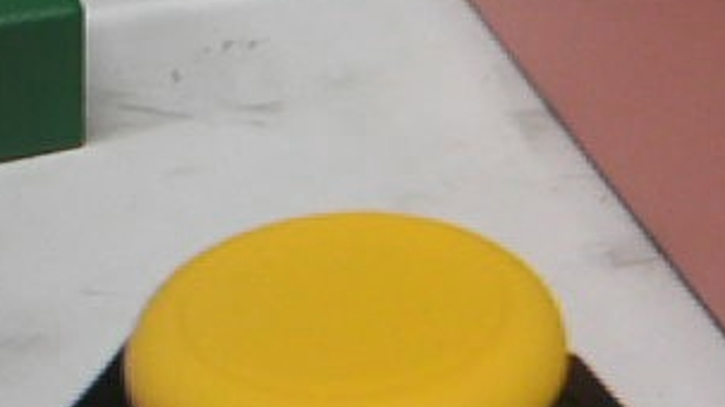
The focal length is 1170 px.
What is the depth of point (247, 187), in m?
0.33
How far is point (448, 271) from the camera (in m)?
0.11
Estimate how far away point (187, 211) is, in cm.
31.7
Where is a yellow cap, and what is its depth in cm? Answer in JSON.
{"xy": [331, 355], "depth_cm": 9.4}
